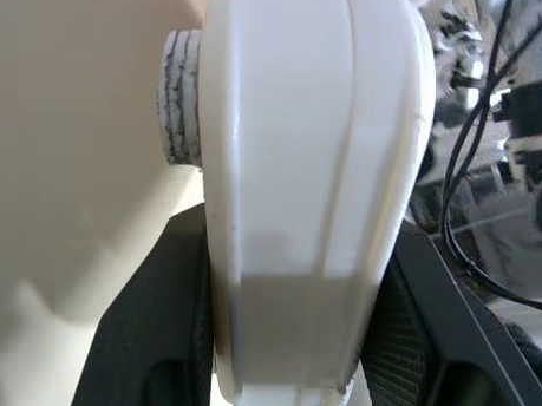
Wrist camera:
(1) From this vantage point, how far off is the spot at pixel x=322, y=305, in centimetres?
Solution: It's about 7 centimetres away.
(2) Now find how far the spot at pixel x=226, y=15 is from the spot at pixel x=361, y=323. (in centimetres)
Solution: It comes to 5 centimetres.
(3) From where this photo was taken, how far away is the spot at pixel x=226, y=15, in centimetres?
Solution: It's about 6 centimetres away.
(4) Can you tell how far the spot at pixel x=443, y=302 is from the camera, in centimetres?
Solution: Maybe 6 centimetres.
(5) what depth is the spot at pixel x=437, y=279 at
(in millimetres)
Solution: I'd estimate 68 millimetres.
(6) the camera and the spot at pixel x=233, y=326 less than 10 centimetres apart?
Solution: yes
